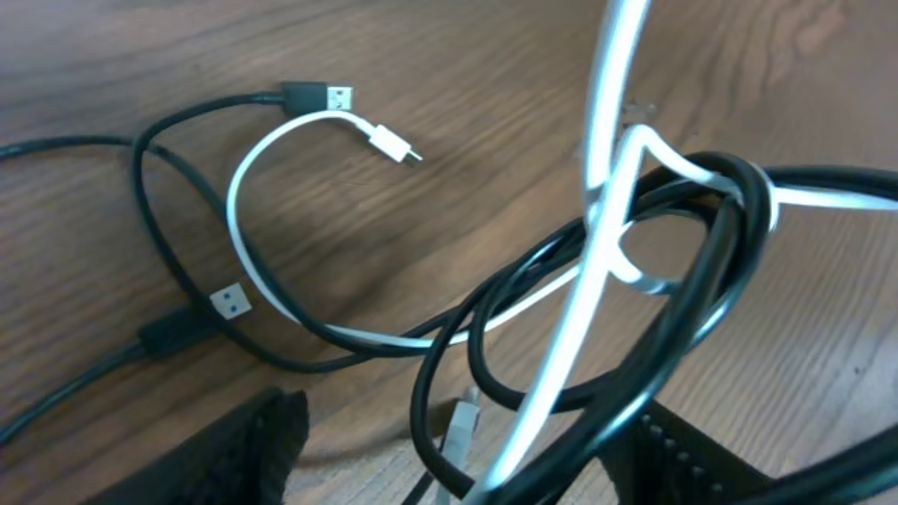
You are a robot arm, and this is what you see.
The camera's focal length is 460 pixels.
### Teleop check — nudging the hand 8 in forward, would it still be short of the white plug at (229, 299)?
no

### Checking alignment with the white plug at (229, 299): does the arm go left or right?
left

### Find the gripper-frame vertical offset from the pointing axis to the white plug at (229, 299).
down 1.1 in

